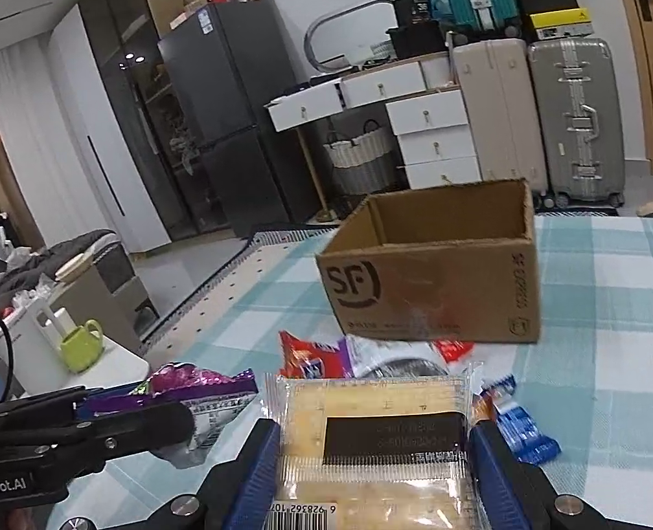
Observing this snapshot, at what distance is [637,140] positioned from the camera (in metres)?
1.703

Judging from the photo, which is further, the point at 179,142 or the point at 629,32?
the point at 179,142

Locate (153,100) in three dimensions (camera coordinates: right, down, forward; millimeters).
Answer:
(-1341, -1300, 2690)

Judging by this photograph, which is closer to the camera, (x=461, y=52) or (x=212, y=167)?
(x=461, y=52)

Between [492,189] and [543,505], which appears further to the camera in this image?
[492,189]

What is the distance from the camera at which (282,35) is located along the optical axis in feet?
7.820

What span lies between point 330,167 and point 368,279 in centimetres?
209.1

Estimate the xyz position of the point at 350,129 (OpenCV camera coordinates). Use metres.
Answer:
(0.125, -0.804, 2.264)

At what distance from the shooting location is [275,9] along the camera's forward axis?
7.567ft

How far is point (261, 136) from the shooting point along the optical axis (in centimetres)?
230.5

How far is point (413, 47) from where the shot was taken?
170.4 cm

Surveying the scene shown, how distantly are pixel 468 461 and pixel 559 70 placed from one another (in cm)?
181.4

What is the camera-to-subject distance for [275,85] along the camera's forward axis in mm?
2368

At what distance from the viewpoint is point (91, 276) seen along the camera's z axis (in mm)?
1441

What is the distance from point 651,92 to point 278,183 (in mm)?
2289

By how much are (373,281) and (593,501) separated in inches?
11.05

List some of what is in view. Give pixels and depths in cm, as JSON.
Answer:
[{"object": "blue pack", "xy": [519, 433], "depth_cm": 23.9}, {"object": "green mug", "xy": [81, 345], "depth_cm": 94.3}]

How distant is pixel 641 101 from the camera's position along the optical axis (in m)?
1.588
